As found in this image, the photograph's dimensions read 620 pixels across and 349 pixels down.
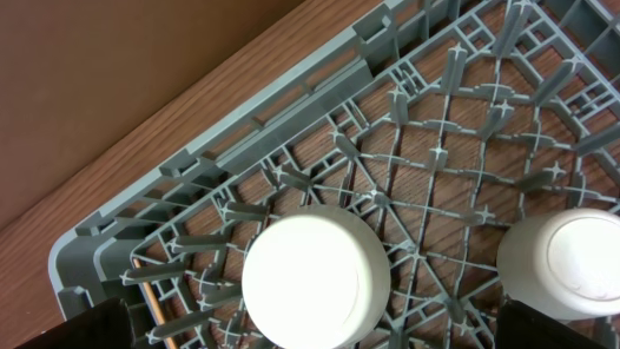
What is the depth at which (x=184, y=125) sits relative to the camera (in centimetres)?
43.0

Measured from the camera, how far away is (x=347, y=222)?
290 millimetres

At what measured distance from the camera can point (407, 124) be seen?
1.169ft

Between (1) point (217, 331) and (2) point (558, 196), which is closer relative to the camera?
(2) point (558, 196)

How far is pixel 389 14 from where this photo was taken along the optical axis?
0.290 metres

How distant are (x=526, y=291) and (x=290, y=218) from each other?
16.4 cm

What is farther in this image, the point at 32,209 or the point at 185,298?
the point at 32,209

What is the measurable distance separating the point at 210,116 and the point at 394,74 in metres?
0.201

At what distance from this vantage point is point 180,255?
397 mm

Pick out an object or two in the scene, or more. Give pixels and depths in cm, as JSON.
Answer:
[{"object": "upturned bowl", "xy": [316, 278], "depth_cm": 27.0}]

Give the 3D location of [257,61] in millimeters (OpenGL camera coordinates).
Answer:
(-57, 122, -418)

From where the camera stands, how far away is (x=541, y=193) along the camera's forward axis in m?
0.319

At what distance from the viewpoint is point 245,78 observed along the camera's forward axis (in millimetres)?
418

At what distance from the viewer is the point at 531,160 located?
0.321 meters

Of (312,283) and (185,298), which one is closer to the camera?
(312,283)

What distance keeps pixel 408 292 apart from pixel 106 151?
1.224 ft

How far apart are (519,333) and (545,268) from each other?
15.4cm

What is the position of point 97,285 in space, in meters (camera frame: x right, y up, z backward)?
(-0.198, -0.104, -0.353)
